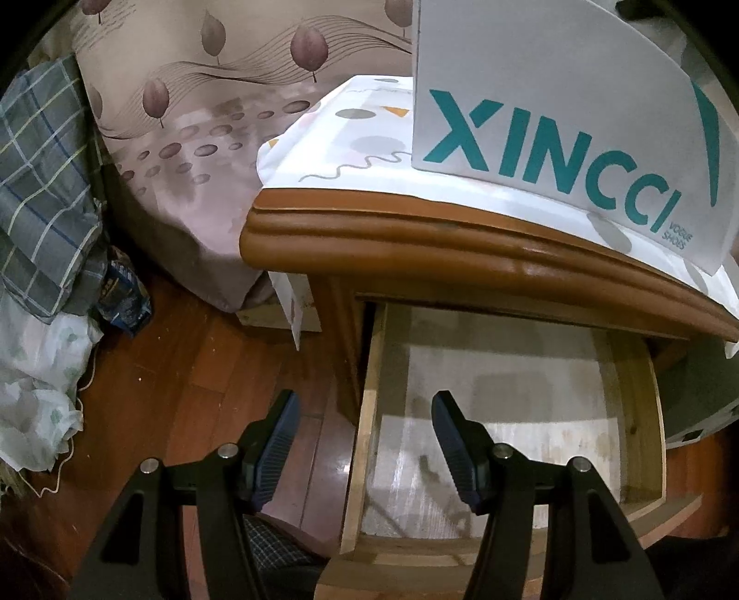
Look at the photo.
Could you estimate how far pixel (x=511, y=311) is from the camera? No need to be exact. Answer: 7 inches, roughly.
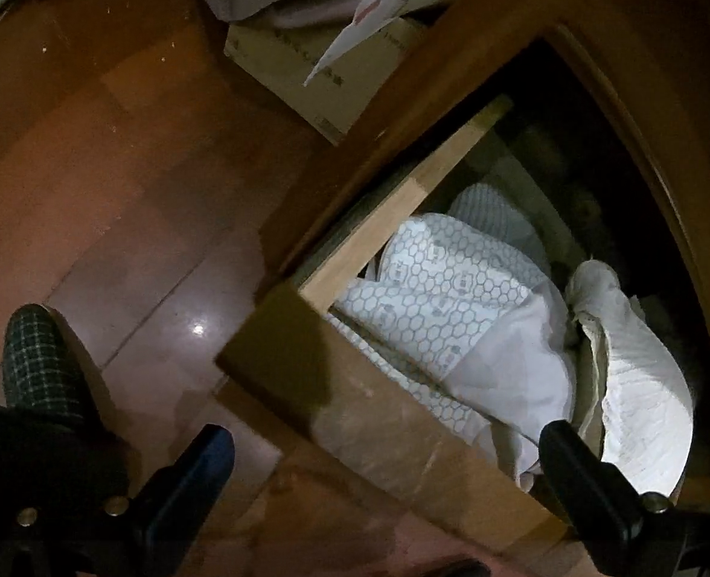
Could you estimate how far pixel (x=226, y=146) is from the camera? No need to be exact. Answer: 18 inches, roughly.
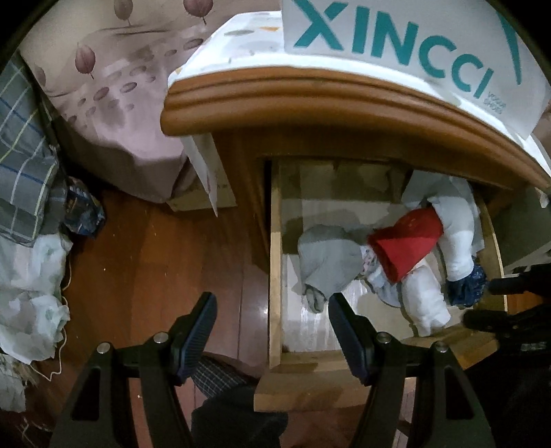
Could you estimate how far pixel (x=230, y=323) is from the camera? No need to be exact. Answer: 19 inches, roughly.
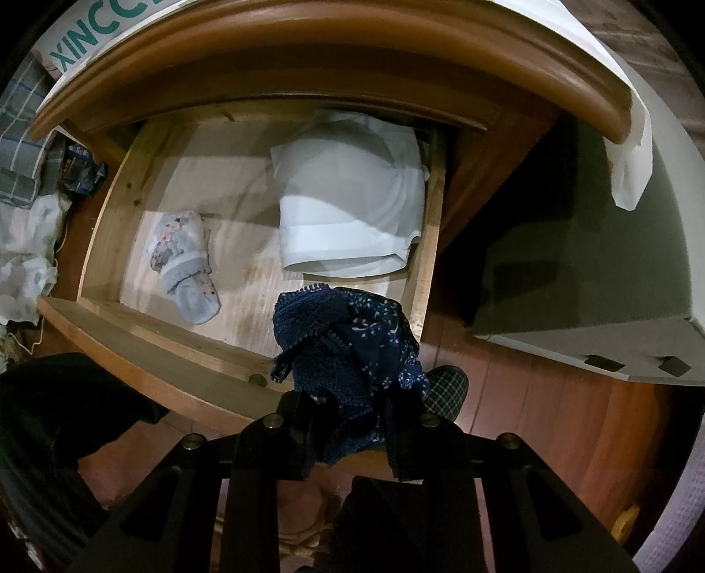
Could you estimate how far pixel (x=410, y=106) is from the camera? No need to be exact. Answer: 5 inches, roughly.
